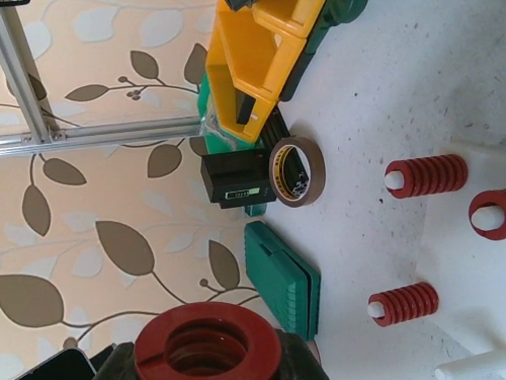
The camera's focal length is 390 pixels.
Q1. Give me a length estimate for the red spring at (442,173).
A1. 2.4 inches.

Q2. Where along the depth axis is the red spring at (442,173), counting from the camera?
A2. About 11.5 inches.

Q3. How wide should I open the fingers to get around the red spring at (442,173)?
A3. Looks like 1.1 inches.

